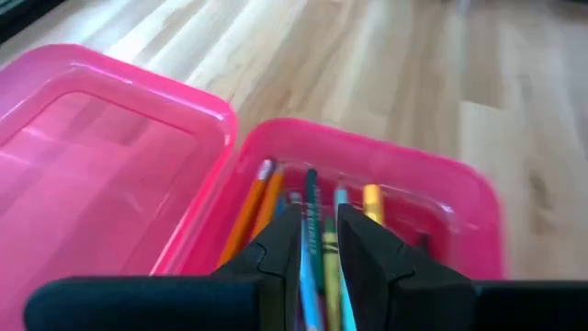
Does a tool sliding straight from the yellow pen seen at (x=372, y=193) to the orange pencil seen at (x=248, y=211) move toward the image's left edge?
yes
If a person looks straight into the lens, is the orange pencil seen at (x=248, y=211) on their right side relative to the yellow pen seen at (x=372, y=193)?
yes
